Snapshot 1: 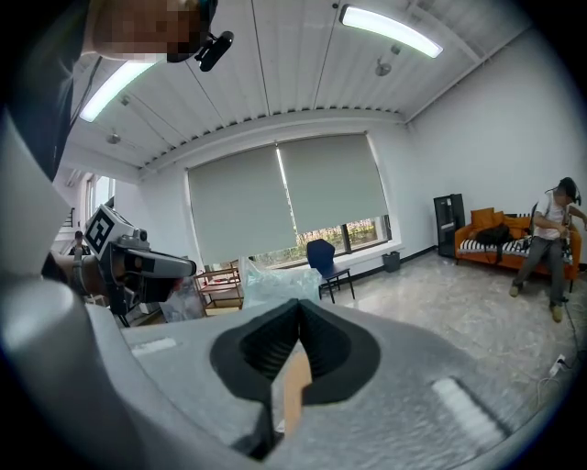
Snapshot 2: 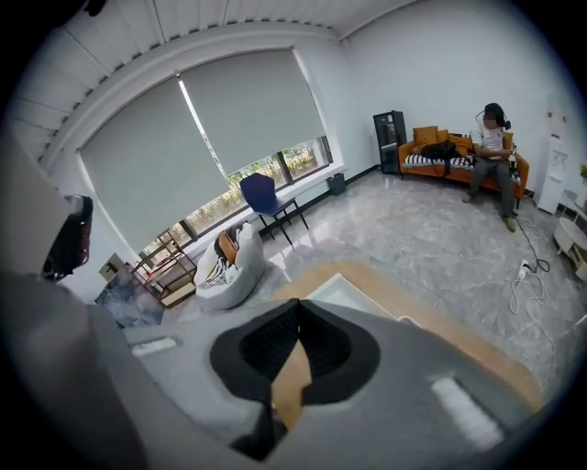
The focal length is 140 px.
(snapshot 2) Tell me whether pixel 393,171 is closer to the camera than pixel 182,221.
No.

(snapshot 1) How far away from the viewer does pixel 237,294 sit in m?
2.06 metres.

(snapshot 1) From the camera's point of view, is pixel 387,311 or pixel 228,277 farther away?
Pixel 228,277.

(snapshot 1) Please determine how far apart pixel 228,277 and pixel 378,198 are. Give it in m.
3.17 metres.

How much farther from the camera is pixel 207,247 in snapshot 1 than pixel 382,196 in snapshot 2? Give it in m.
0.51 metres.

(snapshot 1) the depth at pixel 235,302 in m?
1.90 metres.

